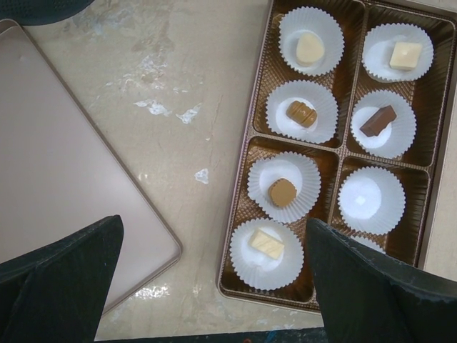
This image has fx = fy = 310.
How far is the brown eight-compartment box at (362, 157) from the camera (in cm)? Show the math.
Real span ≈ 20.1 cm
Edges: (244, 135), (440, 172)
Apparent span = √((440 - 244)² + (172 - 135)²) = 199 px
Depth = focal length × real span / apparent span = 310 × 20.1 / 199 = 31.3 cm
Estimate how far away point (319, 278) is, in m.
0.125
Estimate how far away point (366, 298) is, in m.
0.085
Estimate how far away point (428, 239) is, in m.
0.301
